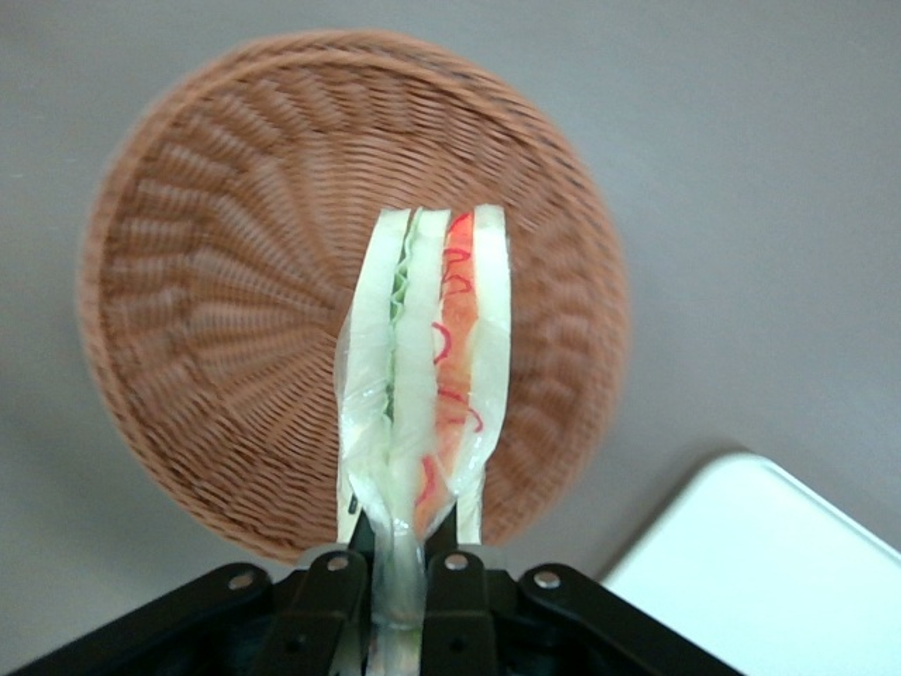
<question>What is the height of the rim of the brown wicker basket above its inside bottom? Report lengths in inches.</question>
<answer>1.9</answer>
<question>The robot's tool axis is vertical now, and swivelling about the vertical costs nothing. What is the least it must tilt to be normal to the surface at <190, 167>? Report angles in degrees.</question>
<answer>58</answer>
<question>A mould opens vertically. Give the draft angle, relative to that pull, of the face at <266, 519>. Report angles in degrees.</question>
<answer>37</answer>
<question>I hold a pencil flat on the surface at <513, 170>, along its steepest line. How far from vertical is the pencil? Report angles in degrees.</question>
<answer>26</answer>
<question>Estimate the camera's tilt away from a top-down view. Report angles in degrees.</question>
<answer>11</answer>
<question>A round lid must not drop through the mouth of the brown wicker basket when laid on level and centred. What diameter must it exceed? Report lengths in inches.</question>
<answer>10.5</answer>
